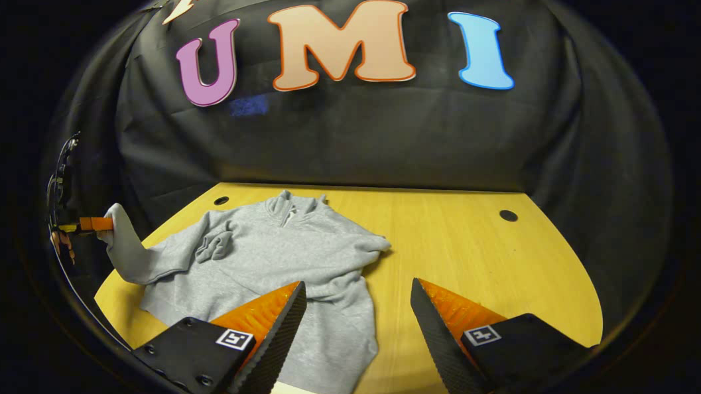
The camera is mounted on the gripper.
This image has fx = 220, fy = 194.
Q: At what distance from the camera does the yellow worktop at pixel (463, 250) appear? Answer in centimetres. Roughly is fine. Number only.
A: 36
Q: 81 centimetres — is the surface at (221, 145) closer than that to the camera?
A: yes
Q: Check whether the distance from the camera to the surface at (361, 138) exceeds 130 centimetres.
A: no
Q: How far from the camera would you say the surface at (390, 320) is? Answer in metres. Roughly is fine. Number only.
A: 0.25
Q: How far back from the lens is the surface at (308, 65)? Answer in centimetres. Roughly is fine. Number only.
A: 43
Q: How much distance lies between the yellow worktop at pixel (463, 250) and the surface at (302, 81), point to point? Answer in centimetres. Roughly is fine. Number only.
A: 57
